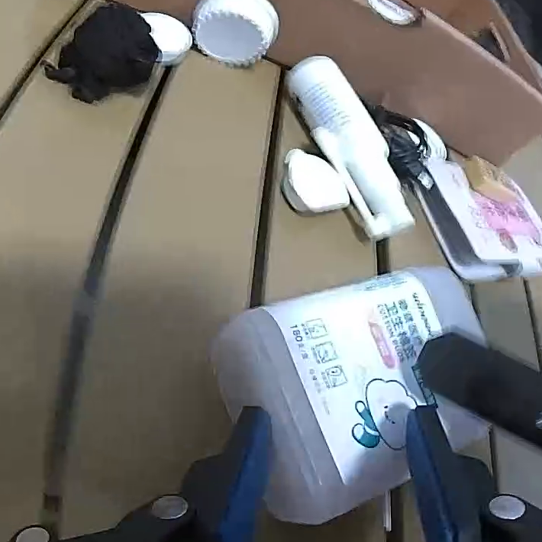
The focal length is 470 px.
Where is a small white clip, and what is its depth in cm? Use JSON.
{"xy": [313, 184], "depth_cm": 19.0}
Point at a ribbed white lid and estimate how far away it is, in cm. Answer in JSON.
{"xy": [234, 27], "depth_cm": 18.8}
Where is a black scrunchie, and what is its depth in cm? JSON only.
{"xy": [108, 51], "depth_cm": 14.6}
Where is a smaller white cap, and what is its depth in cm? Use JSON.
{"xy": [171, 35], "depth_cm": 18.2}
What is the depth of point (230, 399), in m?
0.134
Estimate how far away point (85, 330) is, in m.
0.129
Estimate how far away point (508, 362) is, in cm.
11.5
